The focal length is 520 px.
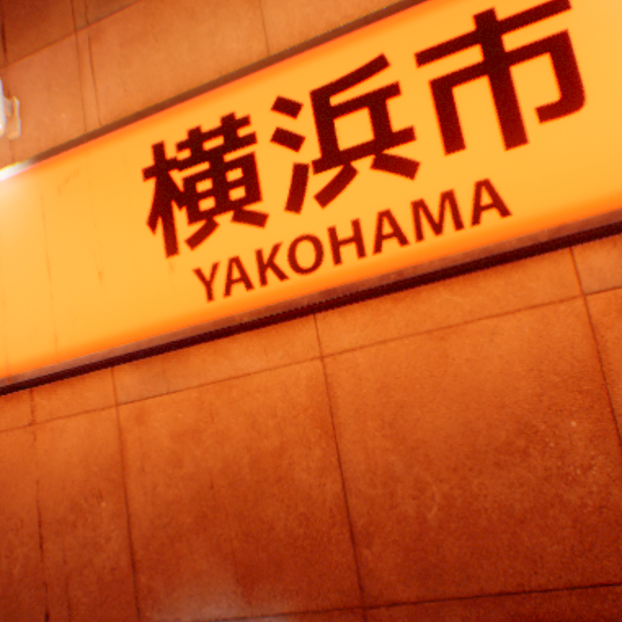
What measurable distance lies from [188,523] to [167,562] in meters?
0.30

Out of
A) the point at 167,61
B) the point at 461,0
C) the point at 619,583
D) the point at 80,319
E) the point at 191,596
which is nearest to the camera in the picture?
the point at 619,583

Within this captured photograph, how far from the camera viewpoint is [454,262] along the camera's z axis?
292 centimetres

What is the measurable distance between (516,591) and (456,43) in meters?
3.05

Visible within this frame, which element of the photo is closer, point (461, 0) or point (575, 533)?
point (575, 533)

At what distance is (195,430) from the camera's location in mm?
3372

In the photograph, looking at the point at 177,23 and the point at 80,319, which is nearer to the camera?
the point at 80,319

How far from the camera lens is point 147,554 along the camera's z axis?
3.26 m

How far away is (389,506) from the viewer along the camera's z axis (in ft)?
9.43

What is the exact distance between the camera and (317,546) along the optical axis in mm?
2938

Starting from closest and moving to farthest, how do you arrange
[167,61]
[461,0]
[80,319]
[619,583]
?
[619,583], [461,0], [80,319], [167,61]

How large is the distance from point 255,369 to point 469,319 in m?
1.34

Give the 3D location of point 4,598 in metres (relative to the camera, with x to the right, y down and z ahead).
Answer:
(-2.25, 2.10, 3.52)

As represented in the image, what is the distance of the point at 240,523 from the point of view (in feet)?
10.2

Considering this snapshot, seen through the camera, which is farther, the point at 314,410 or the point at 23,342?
the point at 23,342

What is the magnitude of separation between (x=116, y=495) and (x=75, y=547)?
0.49 m

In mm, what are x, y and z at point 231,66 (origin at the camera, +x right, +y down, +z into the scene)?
(-562, -1665, 3964)

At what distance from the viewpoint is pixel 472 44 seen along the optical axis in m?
3.21

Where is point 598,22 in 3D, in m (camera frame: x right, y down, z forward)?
(1.50, -1.47, 3.01)

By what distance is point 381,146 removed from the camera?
323cm

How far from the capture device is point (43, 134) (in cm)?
440

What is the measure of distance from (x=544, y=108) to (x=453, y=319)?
119 cm

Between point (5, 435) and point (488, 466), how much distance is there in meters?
3.47
